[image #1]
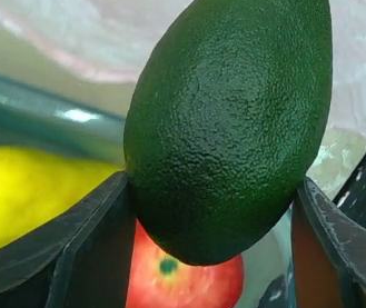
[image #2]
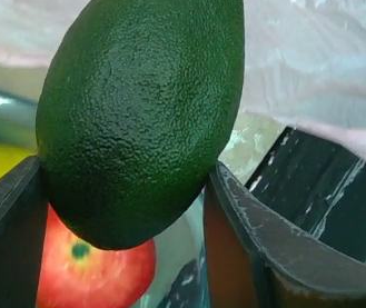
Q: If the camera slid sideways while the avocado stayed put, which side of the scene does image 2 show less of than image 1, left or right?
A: Left
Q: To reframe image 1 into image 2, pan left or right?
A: Right
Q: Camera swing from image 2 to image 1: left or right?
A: Left
